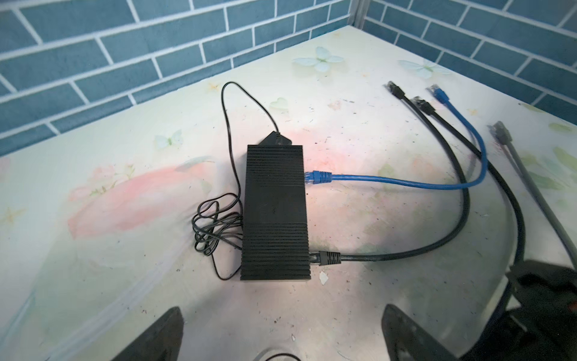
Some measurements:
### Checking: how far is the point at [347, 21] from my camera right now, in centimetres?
About 61.0 cm from the camera.

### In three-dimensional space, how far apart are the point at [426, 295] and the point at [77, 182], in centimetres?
The distance is about 44.3 cm.

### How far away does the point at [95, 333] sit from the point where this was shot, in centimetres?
Maybe 18.3 cm.

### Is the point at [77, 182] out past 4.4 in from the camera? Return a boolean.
true

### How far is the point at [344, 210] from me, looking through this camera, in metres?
Approximately 0.258 m.

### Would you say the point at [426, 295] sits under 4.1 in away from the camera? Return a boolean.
false

